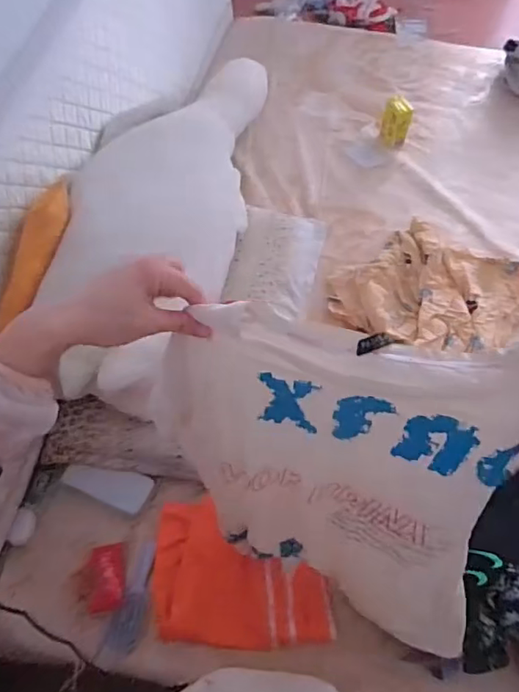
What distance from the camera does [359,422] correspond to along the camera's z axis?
50.5cm

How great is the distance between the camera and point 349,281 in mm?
1204

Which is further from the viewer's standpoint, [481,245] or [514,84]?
[514,84]

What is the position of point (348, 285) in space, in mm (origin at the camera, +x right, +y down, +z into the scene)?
(196, -132, 1206)

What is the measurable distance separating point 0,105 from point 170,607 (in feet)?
2.724

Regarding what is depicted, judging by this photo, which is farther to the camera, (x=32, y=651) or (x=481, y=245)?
(x=481, y=245)

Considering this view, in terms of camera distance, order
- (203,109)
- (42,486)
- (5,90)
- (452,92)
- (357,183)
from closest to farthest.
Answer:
(5,90) < (42,486) < (203,109) < (357,183) < (452,92)

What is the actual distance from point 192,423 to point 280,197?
883 millimetres

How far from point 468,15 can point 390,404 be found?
2.138 m

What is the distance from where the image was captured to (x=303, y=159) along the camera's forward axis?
4.677ft

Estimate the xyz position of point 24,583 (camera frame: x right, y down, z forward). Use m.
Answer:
(-0.402, 0.408, 0.962)

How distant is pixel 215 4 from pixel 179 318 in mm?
1411

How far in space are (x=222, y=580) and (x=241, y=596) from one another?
39 mm

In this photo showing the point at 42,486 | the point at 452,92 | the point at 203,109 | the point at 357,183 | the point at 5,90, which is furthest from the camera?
the point at 452,92

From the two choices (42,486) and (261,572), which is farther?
(42,486)

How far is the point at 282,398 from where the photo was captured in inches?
20.64

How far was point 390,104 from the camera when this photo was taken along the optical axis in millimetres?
1401

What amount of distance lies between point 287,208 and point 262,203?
0.062 metres

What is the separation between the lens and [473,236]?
4.188ft

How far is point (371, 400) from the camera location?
0.480 metres

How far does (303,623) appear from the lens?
86.8 centimetres

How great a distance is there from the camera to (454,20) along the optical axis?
2062mm

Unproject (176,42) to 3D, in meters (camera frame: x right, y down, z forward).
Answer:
(-0.200, -0.741, 1.394)
